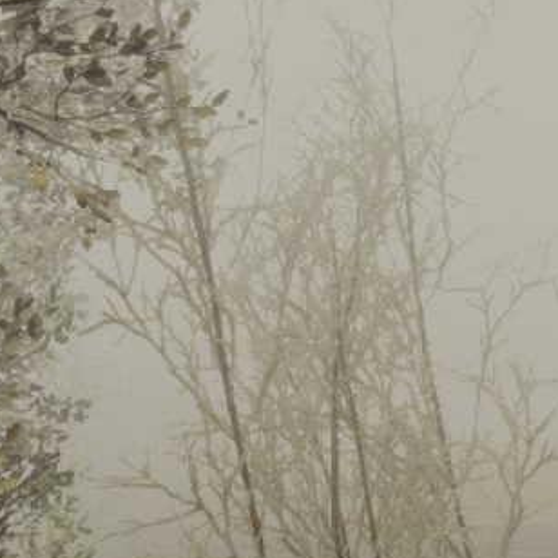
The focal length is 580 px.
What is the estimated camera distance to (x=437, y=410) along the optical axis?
8.08 m

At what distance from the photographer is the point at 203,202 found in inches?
269

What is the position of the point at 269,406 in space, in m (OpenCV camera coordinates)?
(-0.06, 1.74, 7.86)

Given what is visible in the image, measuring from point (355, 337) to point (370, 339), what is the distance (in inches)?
12.7

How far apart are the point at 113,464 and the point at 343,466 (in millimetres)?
23665

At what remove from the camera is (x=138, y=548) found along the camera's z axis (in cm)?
3018

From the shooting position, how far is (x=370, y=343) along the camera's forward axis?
7850 millimetres

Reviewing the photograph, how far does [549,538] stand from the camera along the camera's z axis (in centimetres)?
1601

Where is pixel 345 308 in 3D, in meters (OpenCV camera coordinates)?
(1.02, 0.45, 8.26)

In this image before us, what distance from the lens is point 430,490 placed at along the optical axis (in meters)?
7.73

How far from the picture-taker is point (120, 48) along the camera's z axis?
158 inches

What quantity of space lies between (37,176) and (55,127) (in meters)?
5.57

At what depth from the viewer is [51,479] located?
831 cm

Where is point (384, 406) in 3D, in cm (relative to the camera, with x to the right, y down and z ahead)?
(144, 169, 742)

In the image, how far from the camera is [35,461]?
836 centimetres
